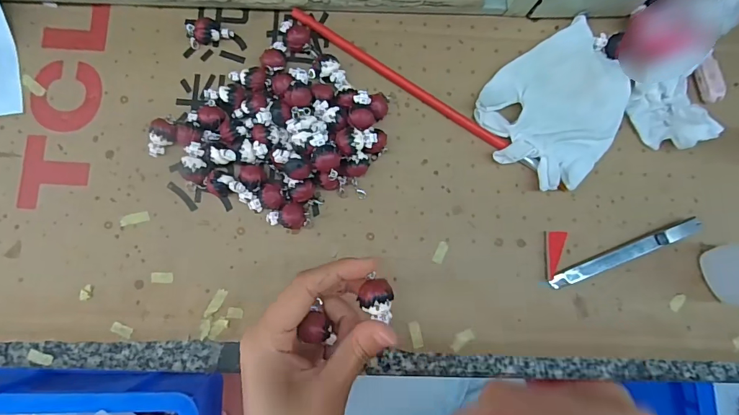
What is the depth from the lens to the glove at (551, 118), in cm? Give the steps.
Edge pixels: (493, 160), (622, 69)
Actual size across the view ≈ 12.5 cm
Size in the image = √((622 - 493)² + (160 - 69)²) = 158 px
Focal length ≈ 420 px
Depth = focal length · actual size / size in the image = 420 · 12.5 / 158 = 33.2 cm
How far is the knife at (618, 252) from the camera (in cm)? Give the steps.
Edge pixels: (549, 284), (701, 222)
Actual size across the view ≈ 12.6 cm
Size in the image = √((701 - 549)² + (284 - 222)²) = 164 px
Depth = focal length · actual size / size in the image = 420 · 12.6 / 164 = 32.3 cm
